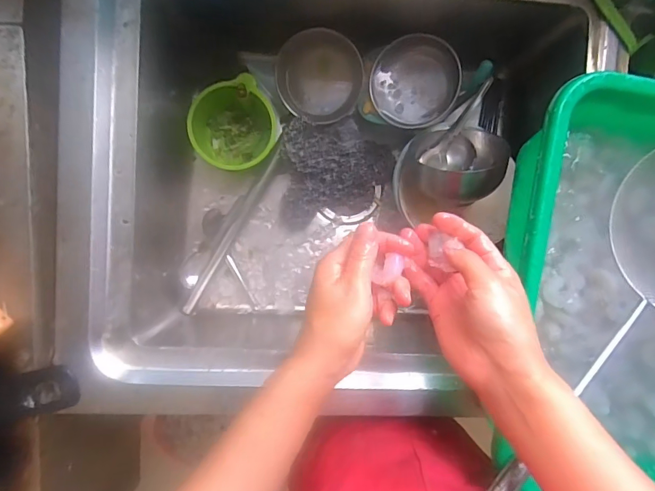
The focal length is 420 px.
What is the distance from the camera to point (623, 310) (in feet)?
1.349

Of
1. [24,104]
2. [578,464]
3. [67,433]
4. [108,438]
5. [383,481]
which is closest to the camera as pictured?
[578,464]

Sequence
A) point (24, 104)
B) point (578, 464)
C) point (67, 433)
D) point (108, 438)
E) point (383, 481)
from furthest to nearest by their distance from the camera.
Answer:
point (108, 438) → point (67, 433) → point (24, 104) → point (383, 481) → point (578, 464)

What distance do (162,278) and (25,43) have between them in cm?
29.3

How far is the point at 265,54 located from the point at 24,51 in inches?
12.47

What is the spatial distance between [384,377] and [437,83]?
40.5 centimetres

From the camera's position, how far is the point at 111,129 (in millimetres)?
447

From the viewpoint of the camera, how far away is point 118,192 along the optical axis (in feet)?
1.487

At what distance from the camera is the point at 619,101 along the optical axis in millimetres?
381

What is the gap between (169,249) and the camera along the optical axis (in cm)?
58.2

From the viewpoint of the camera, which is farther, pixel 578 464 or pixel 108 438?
pixel 108 438

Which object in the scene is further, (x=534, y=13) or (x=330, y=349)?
(x=534, y=13)

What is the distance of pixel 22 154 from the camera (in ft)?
1.386

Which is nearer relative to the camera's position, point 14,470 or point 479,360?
point 479,360

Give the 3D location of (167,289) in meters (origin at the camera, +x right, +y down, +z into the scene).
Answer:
(-0.223, 0.061, 0.593)

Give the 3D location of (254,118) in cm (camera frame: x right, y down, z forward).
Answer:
(-11.0, -19.1, 63.7)

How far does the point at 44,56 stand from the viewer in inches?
16.79

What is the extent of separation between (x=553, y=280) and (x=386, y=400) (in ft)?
0.819

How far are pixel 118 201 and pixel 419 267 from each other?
0.322 metres

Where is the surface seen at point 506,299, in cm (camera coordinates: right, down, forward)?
(12.8, 3.9, 29.9)

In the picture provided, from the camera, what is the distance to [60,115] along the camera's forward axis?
0.437 meters

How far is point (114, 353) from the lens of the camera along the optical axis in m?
0.464

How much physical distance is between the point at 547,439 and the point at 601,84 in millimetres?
294
